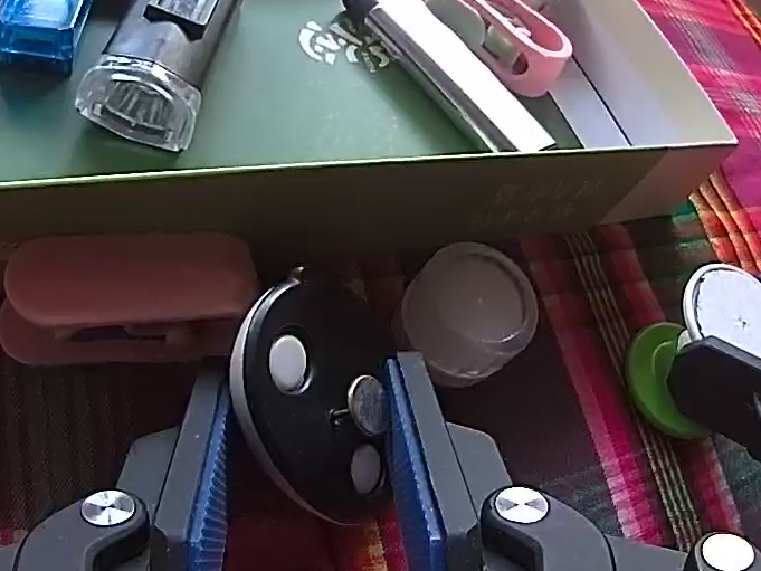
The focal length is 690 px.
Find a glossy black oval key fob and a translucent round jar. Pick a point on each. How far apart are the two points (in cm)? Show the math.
Glossy black oval key fob: pixel (315, 403), depth ≈ 11.0 cm
Translucent round jar: pixel (468, 317), depth ≈ 13.6 cm
Difference in the image plane ≈ 3.3 cm
Depth difference = 13.6 − 11.0 = 2.6 cm
Straight-line distance = √(difference in the image plane² + depth difference²) = √(3.3² + 2.6²) = 4.2 cm
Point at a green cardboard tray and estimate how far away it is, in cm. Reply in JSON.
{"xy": [192, 199], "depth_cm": 12.0}
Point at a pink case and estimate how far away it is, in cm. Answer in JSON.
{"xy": [130, 298], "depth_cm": 11.4}
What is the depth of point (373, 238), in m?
0.149
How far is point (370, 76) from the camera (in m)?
0.197
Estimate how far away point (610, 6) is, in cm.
21.4
